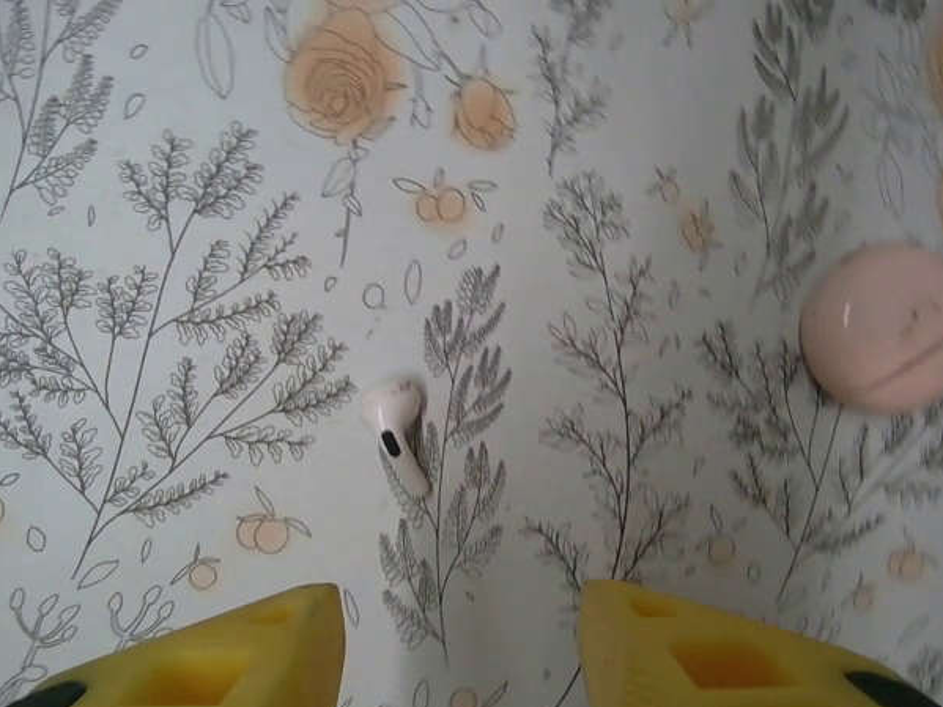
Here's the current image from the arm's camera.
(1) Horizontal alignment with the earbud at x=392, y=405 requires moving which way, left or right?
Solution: Confirmed: left.
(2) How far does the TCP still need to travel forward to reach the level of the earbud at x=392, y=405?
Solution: The earbud at x=392, y=405 is 68 millimetres ahead.
